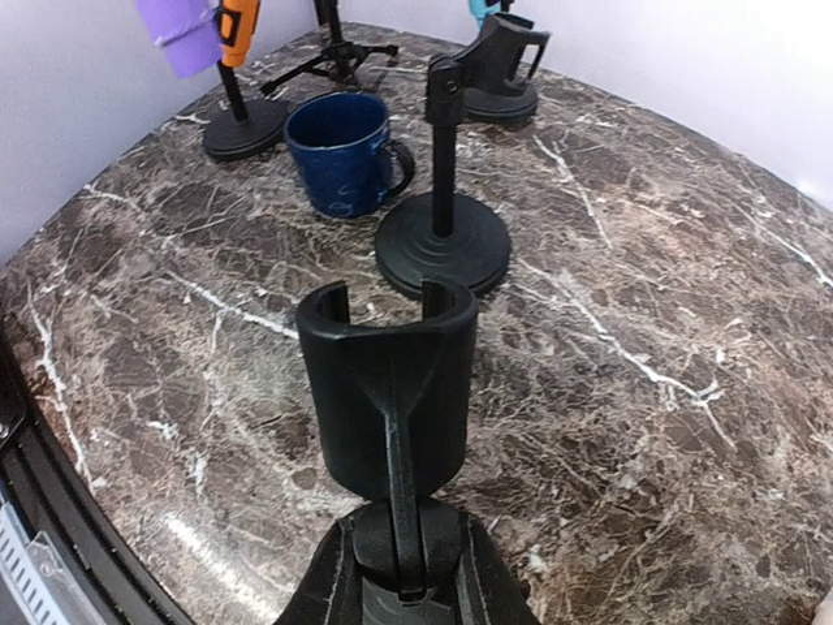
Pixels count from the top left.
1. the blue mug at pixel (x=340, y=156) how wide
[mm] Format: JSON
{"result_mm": 79}
